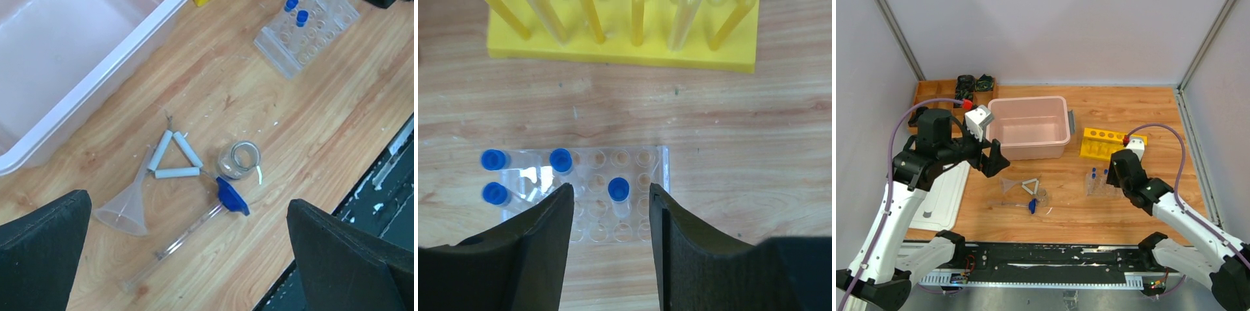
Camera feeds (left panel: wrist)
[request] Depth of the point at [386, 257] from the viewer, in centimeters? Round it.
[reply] Approximately 9 centimeters.
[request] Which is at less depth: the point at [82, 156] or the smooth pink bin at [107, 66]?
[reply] The closer one is the smooth pink bin at [107, 66].
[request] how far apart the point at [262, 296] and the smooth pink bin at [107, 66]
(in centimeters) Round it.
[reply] Estimated: 32 centimeters.
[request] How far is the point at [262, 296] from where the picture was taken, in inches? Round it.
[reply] Depth: 17 inches.
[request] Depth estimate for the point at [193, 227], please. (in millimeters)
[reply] Around 423 millimeters.
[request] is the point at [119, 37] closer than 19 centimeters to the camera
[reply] no
